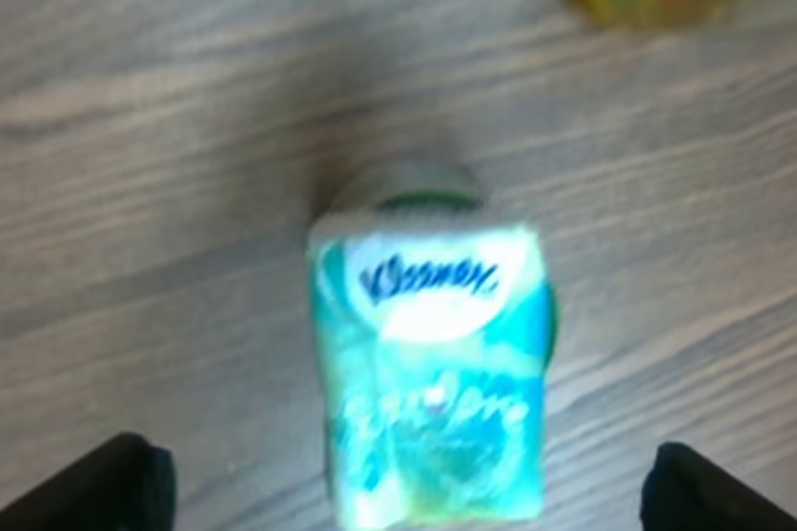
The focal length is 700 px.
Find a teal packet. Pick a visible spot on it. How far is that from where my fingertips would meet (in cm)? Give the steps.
Where the fingertips would meet: at (394, 474), depth ≈ 9.5 cm
Teal packet: at (435, 311), depth ≈ 15.3 cm
Ahead = object depth − fingertip depth = 15.3 − 9.5 = 5.8 cm
Right of the fingertips ≈ 0.8 cm
Down from the fingertips ≈ -1.5 cm
Distance = √(ahead² + right² + down²) = √(5.8² + 0.8² + (-1.5)²) = 6.0 cm
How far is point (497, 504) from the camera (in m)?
0.16
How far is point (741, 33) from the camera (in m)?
0.26
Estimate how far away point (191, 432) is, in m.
0.28
